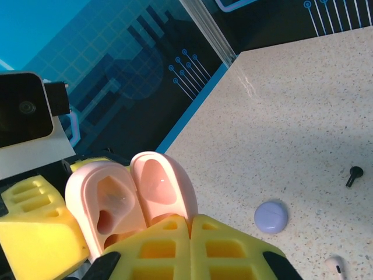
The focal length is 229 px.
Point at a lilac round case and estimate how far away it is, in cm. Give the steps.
Pixel: (271, 217)
Edge pixels: (254, 217), (287, 217)
Size in pixels = 287 − 254 = 33 px
Actual size ≈ 4.8 cm
Distance from the camera = focal length × actual size ÷ size in pixels = 229 × 4.8 ÷ 33 = 33.3 cm
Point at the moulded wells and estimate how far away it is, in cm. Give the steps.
Pixel: (110, 204)
Edge pixels: (87, 164), (117, 234)
Size in pixels = √((117 − 87)² + (234 − 164)²) = 76 px
Actual size ≈ 2.9 cm
Distance from the camera = focal length × actual size ÷ size in pixels = 229 × 2.9 ÷ 76 = 8.7 cm
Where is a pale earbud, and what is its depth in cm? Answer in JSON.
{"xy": [335, 265], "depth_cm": 26.8}
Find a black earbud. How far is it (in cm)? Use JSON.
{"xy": [353, 175], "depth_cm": 31.1}
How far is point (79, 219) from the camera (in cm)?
8.3
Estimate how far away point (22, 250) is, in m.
0.086
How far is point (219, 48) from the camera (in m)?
0.808
